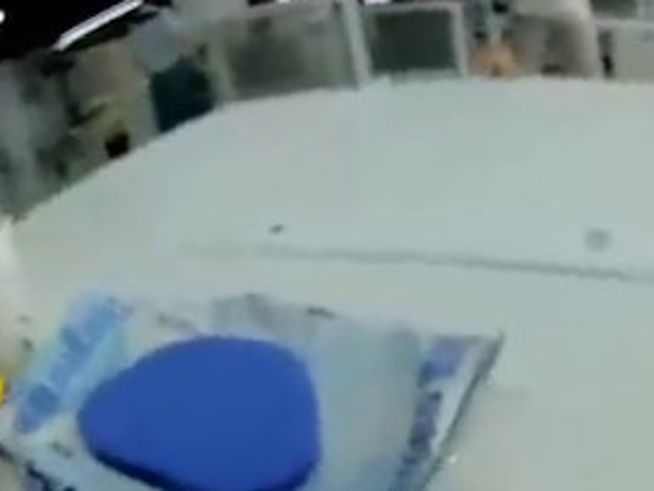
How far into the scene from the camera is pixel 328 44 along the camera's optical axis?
1388mm

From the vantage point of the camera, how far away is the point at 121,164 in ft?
2.434

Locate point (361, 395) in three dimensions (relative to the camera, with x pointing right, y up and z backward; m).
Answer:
(0.011, -0.049, -0.161)

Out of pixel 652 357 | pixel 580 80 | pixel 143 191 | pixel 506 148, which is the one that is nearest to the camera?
pixel 652 357

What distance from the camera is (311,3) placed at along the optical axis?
1309mm

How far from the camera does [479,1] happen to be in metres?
2.512

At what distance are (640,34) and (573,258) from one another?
2.746 meters

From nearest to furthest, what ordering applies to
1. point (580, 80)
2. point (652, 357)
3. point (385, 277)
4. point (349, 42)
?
point (652, 357) → point (385, 277) → point (580, 80) → point (349, 42)

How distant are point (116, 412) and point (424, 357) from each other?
122 mm

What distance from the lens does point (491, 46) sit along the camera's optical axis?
2.002 m

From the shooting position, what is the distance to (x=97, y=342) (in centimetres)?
23.3

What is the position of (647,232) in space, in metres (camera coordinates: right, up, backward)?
(0.175, 0.013, -0.242)

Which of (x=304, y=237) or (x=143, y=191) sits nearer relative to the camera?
(x=304, y=237)

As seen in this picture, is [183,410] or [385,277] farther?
[385,277]

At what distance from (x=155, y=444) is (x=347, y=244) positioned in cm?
16.8

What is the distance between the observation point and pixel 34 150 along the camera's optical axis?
4.509 m

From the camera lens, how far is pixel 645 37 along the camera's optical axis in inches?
86.50

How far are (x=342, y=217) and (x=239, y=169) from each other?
212 millimetres

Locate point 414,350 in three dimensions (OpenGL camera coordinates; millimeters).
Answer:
(30, -36, -171)

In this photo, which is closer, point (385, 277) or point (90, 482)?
point (90, 482)

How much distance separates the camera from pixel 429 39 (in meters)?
1.826

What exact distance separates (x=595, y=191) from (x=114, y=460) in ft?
1.025

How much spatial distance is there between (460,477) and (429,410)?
0.024m
